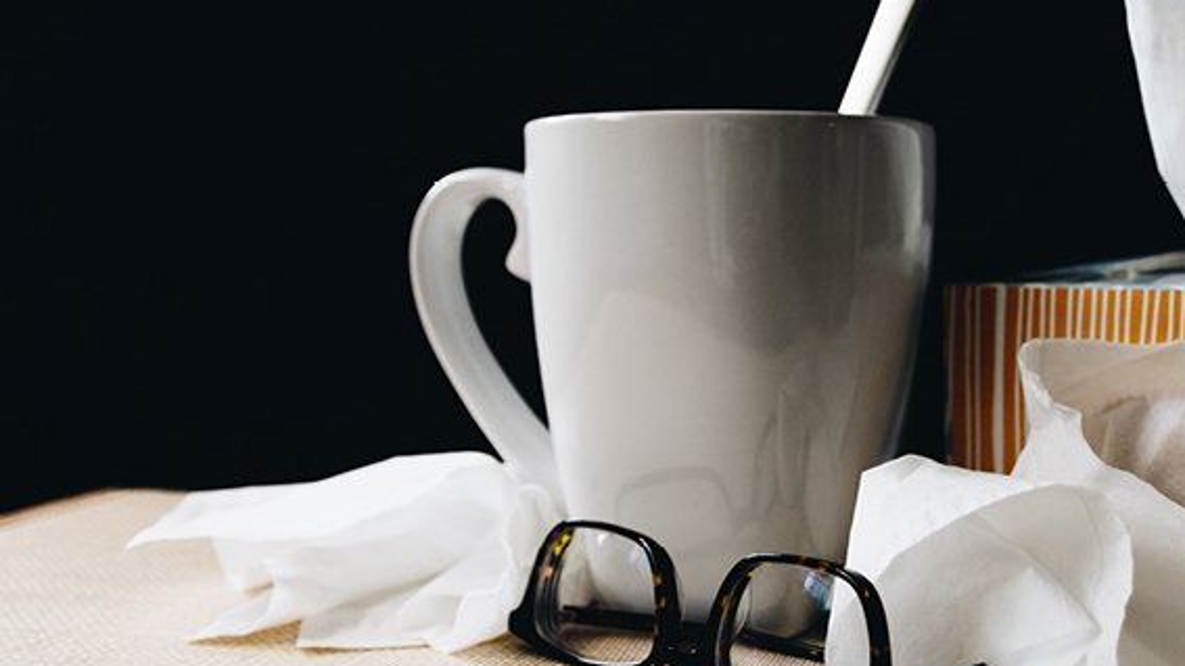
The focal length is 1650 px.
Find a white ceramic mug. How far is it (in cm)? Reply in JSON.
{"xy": [699, 320], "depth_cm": 40.2}
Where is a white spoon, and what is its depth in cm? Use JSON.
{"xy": [880, 46], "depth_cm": 44.6}
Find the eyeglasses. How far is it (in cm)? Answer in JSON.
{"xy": [745, 635], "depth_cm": 39.2}
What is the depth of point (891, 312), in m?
0.422
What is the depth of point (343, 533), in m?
0.444
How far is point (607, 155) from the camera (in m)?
0.403
